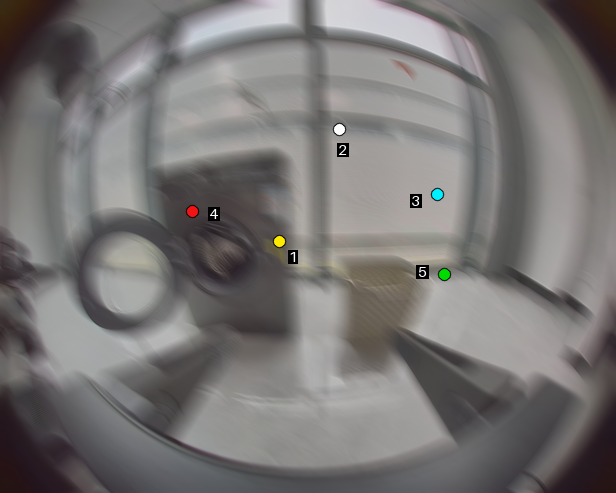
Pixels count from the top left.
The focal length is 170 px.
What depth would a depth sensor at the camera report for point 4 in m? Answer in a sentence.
Point 4 lies at roughly 0.579 meters from the camera.
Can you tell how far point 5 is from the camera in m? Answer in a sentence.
The depth of point 5 is 1.316 meters.
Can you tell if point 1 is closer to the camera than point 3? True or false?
true
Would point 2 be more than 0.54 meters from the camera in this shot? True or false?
true
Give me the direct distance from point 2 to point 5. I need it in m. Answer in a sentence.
Point 2 and point 5 sit about 1.568 meters from each other.
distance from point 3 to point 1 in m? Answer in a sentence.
Between point 3 and point 1, the distance is 1.387 meters.
